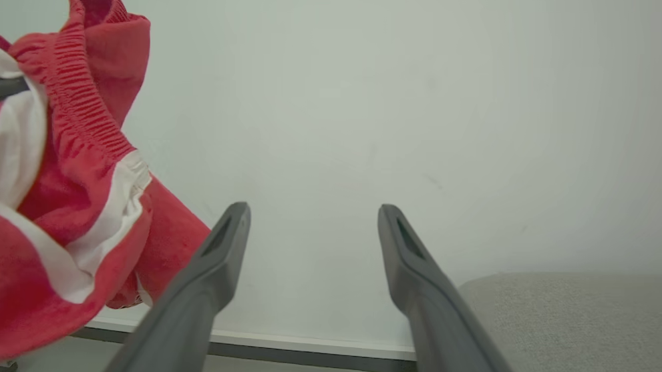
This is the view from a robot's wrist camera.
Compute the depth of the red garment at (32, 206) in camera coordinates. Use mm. ~151 millimeters.
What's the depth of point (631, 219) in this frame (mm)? ~549 millimeters.
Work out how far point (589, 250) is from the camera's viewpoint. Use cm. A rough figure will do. ~58 centimeters.
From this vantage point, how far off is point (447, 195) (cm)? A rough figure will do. ~58 centimeters.
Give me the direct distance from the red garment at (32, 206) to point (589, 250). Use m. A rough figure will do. ~0.75 meters.
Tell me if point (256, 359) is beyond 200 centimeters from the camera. No.
